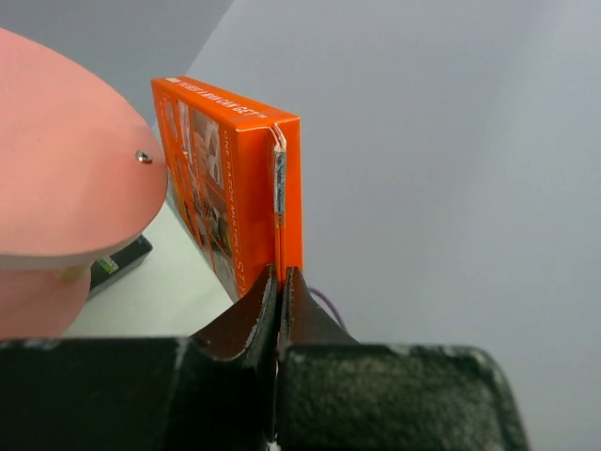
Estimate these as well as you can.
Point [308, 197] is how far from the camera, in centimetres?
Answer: 67.1 centimetres
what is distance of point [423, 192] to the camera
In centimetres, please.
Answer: 56.8 centimetres
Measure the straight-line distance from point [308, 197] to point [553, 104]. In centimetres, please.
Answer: 38.3 centimetres
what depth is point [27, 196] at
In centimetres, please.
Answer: 19.6 centimetres
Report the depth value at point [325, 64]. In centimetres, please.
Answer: 60.0 centimetres
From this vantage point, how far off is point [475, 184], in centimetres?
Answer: 52.8 centimetres
